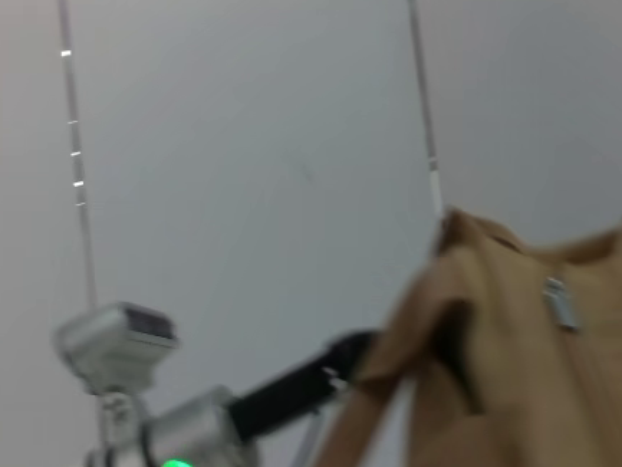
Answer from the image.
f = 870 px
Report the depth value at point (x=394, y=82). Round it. 36 inches.
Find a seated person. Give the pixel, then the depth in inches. There isn't a seated person in this view.
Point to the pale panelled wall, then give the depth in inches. (x=243, y=105), 36 inches
